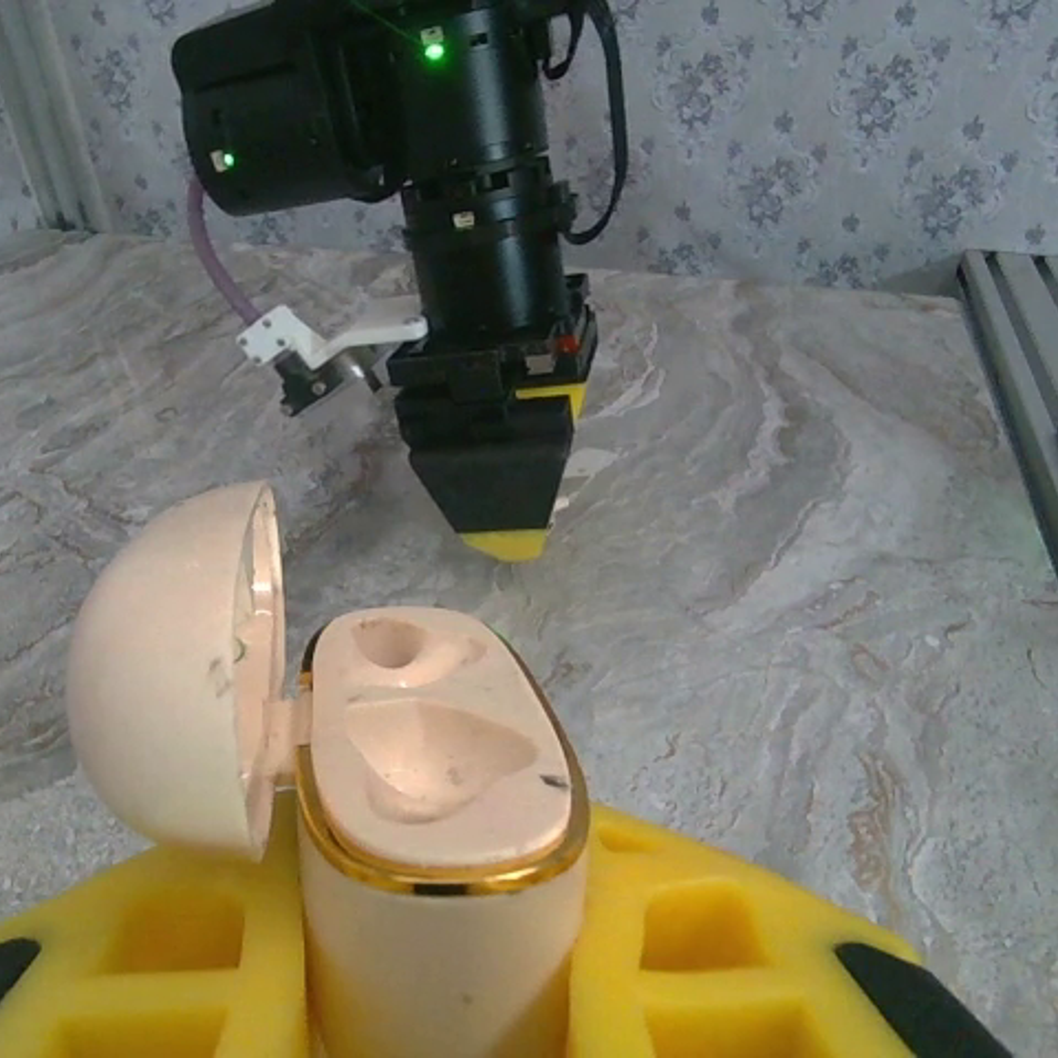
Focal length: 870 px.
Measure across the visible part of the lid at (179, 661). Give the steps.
True size ≈ 2.7 cm
Endpoints: (179, 505), (179, 843)
Size in the image = 843 - 505 = 338 px
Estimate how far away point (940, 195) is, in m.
0.540
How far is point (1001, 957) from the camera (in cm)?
24.5
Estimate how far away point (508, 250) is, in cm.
27.7
